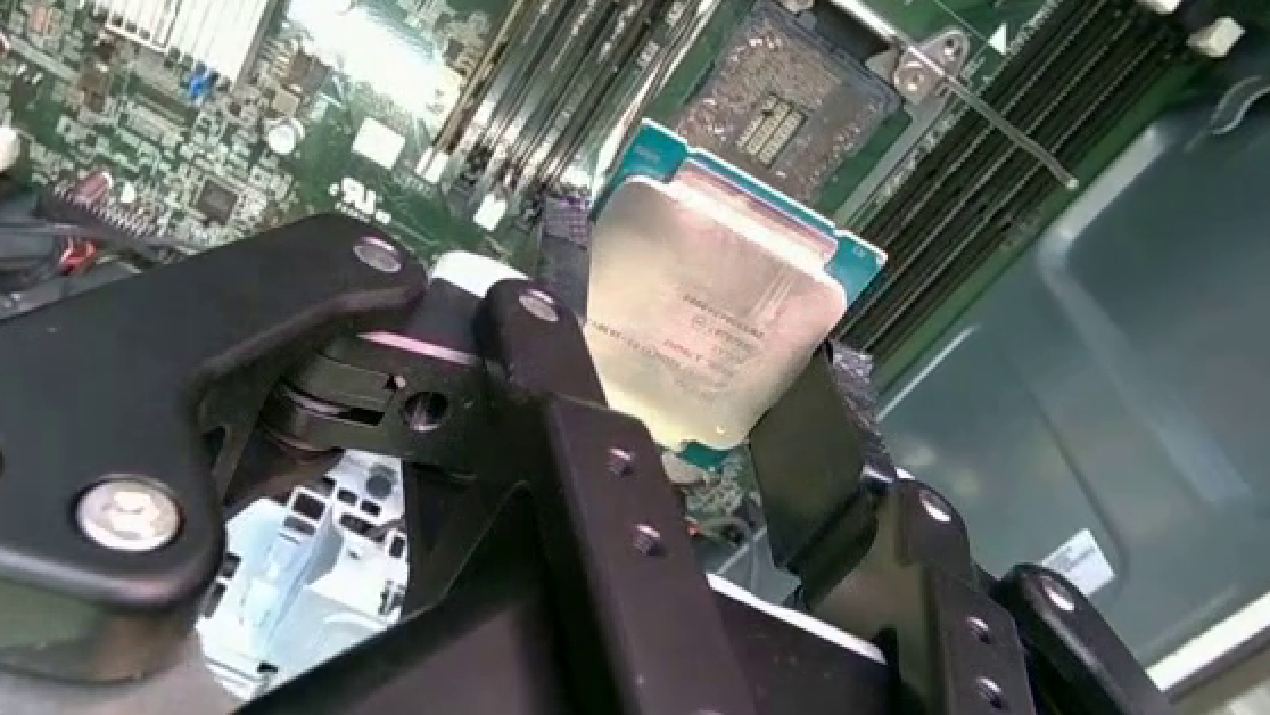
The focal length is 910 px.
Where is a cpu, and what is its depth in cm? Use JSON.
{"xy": [718, 299], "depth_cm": 14.4}
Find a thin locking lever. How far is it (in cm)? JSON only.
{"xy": [1009, 126], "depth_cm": 26.0}
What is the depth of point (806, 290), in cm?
14.3
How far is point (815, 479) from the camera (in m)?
0.136
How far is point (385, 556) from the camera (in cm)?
27.3
